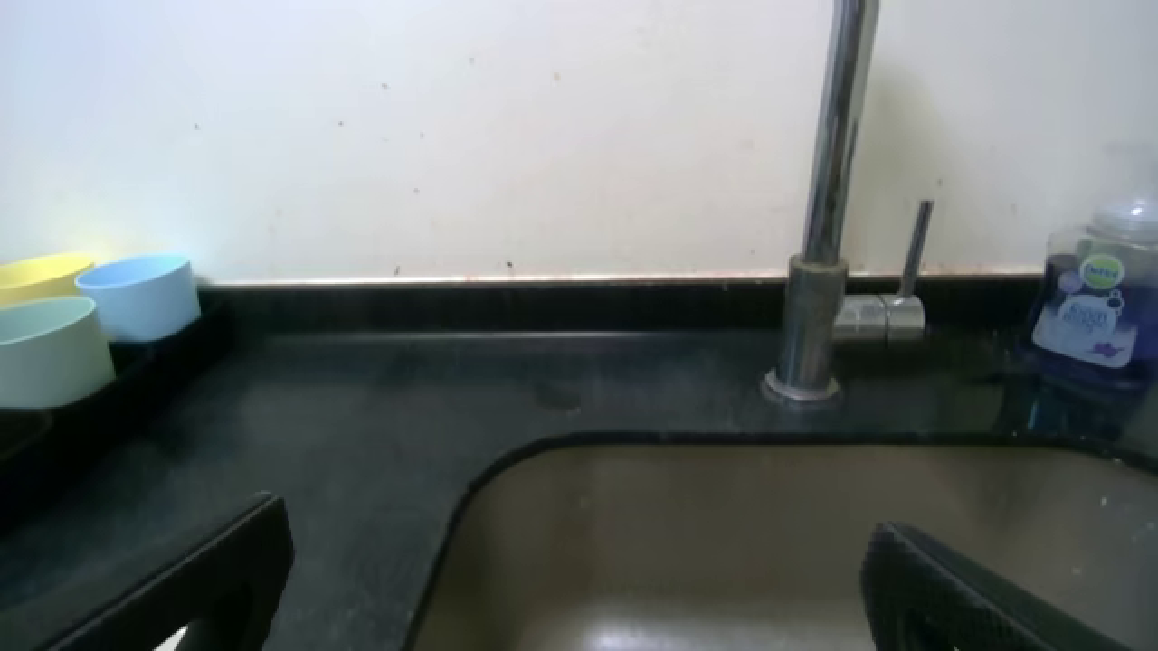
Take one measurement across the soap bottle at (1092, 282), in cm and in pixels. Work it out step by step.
Physical size ≈ 12.3 cm
Opposite edges: (1092, 216), (1092, 384)
Size in pixels = 384 - 216 = 168 px
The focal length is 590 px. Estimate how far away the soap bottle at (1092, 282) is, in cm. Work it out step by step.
Depth = focal length * physical size / size in pixels = 590 * 12.3 / 168 = 43.2 cm
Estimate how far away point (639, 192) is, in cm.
48.4
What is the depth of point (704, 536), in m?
0.425
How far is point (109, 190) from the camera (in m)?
0.502
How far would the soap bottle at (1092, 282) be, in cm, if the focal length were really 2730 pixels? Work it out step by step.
Depth = focal length * physical size / size in pixels = 2730 * 12.3 / 168 = 199.9 cm
